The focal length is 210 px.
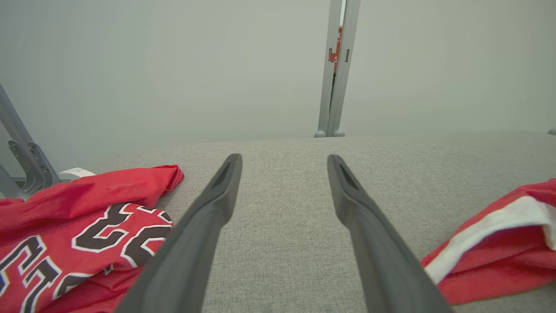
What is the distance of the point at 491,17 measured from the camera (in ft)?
1.909

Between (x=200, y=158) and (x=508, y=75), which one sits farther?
(x=508, y=75)

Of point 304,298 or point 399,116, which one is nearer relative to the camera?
point 304,298

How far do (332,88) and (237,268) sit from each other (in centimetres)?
59.9

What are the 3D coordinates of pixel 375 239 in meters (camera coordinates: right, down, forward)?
(0.030, 0.028, 0.065)

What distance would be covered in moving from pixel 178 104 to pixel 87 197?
0.502 meters

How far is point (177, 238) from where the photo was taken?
0.062 meters

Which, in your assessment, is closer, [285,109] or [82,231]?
[82,231]

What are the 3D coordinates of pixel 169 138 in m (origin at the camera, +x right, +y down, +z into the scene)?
(-0.362, -0.037, 0.702)

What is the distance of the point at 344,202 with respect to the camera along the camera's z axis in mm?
82

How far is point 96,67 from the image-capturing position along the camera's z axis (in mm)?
576

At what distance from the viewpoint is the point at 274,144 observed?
39.7cm

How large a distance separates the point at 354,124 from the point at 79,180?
2.330 feet

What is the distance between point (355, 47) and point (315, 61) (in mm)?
120

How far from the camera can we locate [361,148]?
38.4 cm

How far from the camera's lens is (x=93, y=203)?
0.641ft

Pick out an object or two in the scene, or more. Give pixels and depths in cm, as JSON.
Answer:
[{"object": "shorts", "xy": [500, 247], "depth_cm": 16.6}, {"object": "metal post", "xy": [342, 74], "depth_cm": 64.3}]

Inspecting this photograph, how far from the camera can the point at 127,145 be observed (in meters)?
0.702
